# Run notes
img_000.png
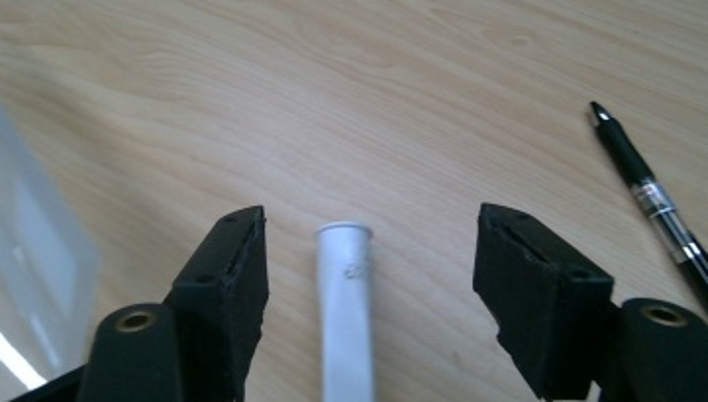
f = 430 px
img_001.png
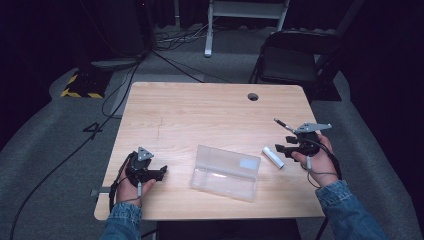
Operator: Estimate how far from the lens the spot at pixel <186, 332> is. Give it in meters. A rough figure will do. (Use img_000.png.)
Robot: 0.07 m
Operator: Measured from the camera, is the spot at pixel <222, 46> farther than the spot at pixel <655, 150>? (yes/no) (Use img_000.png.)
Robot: yes
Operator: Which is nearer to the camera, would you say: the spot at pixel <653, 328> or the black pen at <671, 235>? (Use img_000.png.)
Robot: the spot at pixel <653, 328>
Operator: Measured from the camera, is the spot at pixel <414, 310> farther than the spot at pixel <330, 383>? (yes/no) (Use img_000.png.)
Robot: yes
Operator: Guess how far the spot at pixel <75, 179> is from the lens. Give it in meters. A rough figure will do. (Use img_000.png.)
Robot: 0.22 m
